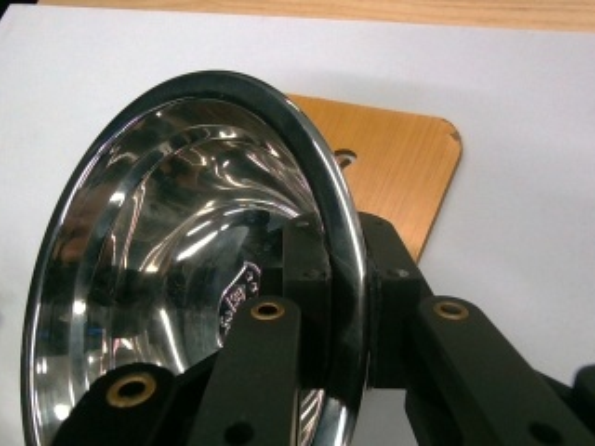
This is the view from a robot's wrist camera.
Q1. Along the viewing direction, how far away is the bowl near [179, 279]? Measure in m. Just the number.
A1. 0.168

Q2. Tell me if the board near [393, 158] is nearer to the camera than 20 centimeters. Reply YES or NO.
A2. YES

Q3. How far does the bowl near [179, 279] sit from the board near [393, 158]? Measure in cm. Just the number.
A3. 10.0

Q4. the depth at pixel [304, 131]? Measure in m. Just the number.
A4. 0.093

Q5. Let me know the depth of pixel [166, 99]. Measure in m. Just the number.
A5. 0.138

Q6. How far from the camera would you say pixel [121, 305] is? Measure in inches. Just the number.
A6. 6.8

